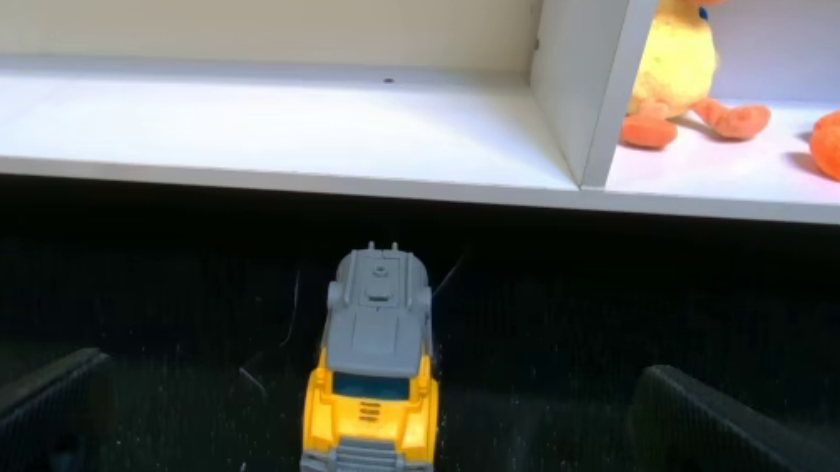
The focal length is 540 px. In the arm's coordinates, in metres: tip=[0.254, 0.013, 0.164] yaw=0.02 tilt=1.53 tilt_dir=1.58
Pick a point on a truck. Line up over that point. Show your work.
Truck: at (373, 375)
Spot straight below the gripper: below the picture
Offset right in the picture: about 0.007 m
Offset up in the picture: about 0.094 m
Picture right, in the arm's axes = (cos(yaw), sin(yaw)) = (cos(0.02), sin(0.02)) = (1.000, 0.020)
Picture up, in the arm's axes = (-sin(yaw), cos(yaw)) = (-0.020, 1.000)
Move = offset right * picture right + offset up * picture up = 0.007 * (1.000, 0.020) + 0.094 * (-0.020, 1.000) = (0.005, 0.094) m
Goal = tip + move = (0.254, 0.013) + (0.005, 0.094) = (0.259, 0.107) m
Distance to move = sqrt(0.005^2 + 0.094^2) = 0.094 m
Lined up to begin with (within 0.02 m)? 0.094 >= 0.02, so no
